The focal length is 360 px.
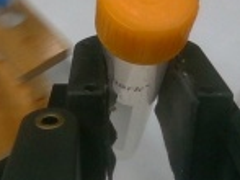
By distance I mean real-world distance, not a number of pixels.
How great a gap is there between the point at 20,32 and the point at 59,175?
173 mm

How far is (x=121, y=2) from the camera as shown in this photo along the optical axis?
2.32 inches

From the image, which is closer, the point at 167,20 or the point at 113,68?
the point at 167,20

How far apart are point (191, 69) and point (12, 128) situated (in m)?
0.201

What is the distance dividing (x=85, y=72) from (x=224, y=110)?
0.031 meters

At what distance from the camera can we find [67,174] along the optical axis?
58mm

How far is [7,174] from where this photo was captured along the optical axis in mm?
57

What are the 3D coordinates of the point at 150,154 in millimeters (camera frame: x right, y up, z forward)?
(23, -47, 274)

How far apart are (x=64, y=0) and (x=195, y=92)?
0.302 m

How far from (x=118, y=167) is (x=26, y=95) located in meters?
0.087

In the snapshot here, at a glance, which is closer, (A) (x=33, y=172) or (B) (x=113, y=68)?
(A) (x=33, y=172)

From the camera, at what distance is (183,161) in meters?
0.081

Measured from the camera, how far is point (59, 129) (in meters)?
0.068

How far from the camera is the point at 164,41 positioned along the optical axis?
0.061m

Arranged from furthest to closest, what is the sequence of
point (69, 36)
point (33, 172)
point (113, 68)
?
1. point (69, 36)
2. point (113, 68)
3. point (33, 172)

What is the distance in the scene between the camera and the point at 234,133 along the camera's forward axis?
0.233ft

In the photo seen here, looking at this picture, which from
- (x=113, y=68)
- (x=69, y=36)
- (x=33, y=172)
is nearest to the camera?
(x=33, y=172)

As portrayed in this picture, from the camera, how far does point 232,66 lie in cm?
33.0

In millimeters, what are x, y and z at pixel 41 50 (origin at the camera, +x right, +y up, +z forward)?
(-47, 24, 209)

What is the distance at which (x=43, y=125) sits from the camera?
0.233 ft

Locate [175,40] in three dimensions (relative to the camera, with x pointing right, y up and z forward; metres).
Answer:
(0.010, 0.009, 0.062)

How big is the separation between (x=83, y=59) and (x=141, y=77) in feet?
0.055

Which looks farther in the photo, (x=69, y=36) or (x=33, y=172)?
(x=69, y=36)
